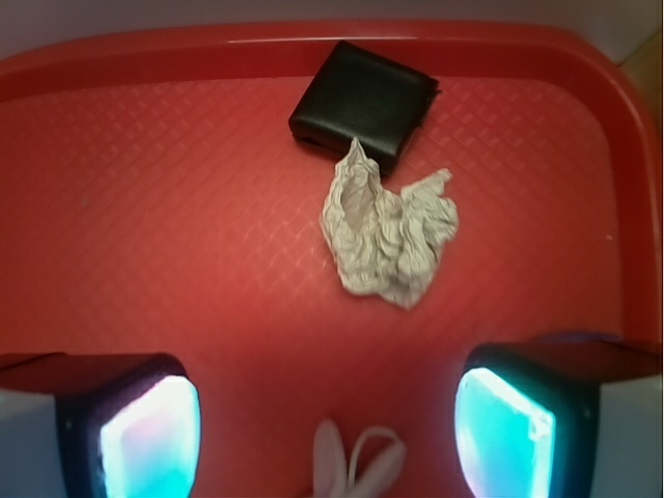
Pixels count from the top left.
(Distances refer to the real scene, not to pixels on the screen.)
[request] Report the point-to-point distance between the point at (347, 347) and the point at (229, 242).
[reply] 6.8 cm
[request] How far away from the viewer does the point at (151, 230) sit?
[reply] 15.4 cm
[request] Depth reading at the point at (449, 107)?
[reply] 15.4 cm
